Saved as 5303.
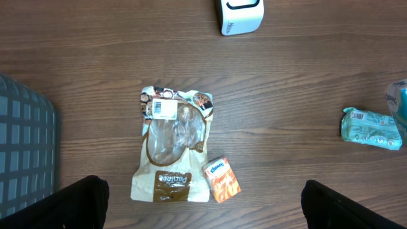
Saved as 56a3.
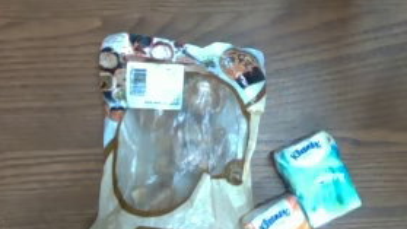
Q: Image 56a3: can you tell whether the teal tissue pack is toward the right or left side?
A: right
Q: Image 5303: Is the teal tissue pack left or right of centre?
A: right
